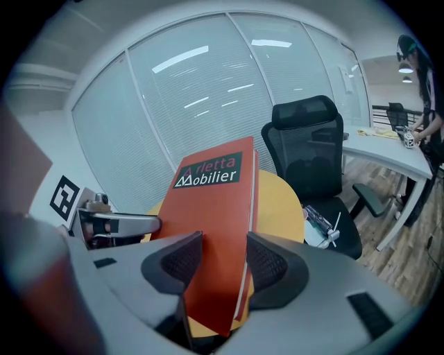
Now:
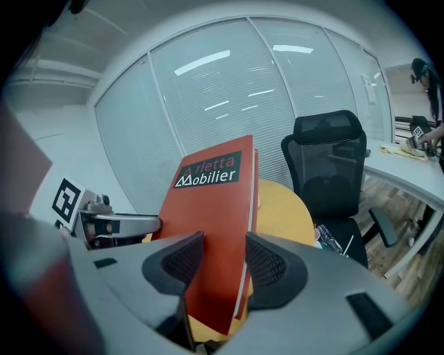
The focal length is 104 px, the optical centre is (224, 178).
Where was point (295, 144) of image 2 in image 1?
[275, 131]
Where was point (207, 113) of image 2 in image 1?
[187, 110]
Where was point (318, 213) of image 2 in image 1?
[303, 195]
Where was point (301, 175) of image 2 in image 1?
[283, 160]
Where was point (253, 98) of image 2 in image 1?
[233, 93]
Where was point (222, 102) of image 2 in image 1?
[202, 99]
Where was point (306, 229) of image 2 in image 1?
[295, 206]
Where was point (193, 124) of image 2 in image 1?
[174, 121]
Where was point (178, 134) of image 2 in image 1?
[159, 132]
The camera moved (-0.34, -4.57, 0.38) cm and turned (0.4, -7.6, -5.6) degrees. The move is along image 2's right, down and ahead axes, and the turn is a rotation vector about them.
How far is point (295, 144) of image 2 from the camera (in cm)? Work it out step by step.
In image 1: (275, 131)
Lens distortion: too large to triangulate
Depth: about 55.2 cm
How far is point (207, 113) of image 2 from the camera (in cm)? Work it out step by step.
In image 1: (187, 110)
Lens distortion: too large to triangulate
Depth: about 82.3 cm
